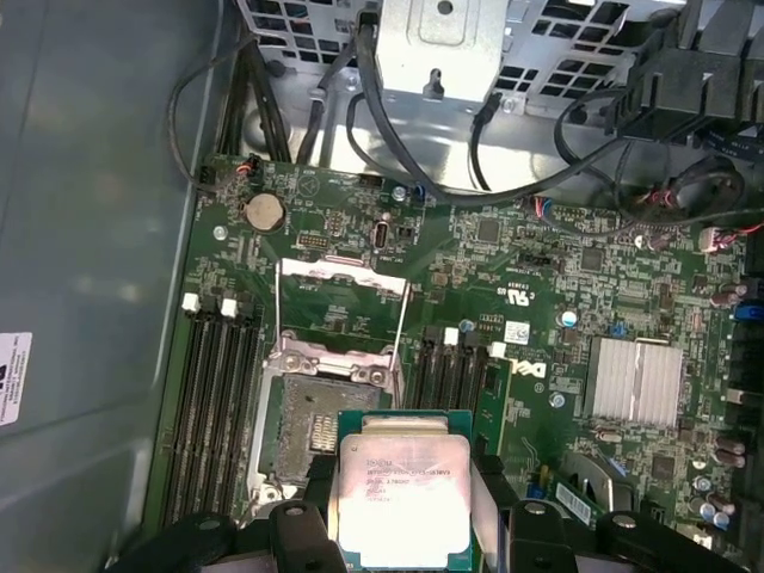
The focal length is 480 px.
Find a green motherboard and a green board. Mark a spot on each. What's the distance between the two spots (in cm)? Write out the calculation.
Green motherboard: at (497, 310), depth ≈ 25.7 cm
Green board: at (490, 273), depth ≈ 25.9 cm
Offset across the image ≈ 2.0 cm
Depth offset = 25.9 − 25.7 = 0.2 cm
Straight-line distance = √(offset across the image² + depth offset²) = √(2.0² + 0.2²) = 2.0 cm
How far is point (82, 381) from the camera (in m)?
0.188
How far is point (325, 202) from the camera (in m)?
0.262
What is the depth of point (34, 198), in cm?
14.3
